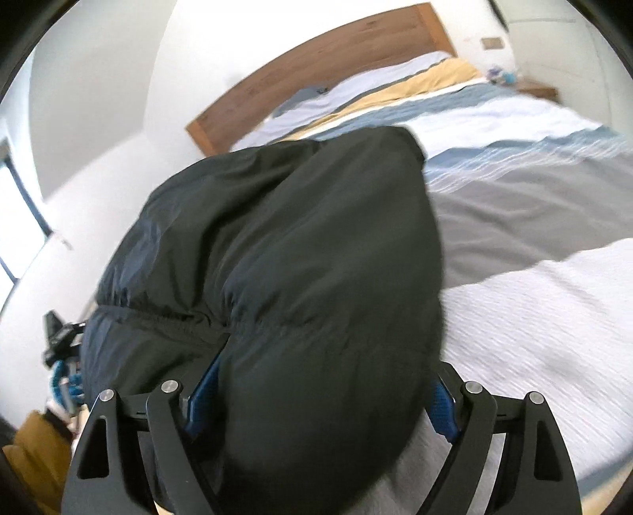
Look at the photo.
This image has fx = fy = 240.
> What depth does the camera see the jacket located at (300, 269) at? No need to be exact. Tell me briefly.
Maybe 100 mm.
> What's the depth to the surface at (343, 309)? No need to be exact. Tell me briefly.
91 mm.
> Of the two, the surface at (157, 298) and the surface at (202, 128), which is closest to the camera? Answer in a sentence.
The surface at (157, 298) is in front.
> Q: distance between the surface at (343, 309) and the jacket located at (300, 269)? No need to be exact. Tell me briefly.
Around 24 mm.
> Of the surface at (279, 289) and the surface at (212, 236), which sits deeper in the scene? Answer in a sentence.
My answer is the surface at (212, 236).
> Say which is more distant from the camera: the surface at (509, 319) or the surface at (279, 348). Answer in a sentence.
The surface at (509, 319) lies farther out.
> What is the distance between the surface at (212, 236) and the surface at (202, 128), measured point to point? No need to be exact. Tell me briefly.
Roughly 1788 mm.
